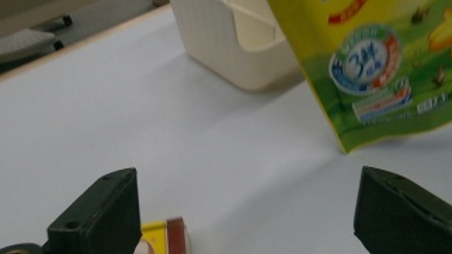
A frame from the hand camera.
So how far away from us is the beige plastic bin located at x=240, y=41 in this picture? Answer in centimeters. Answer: Around 31.2 cm
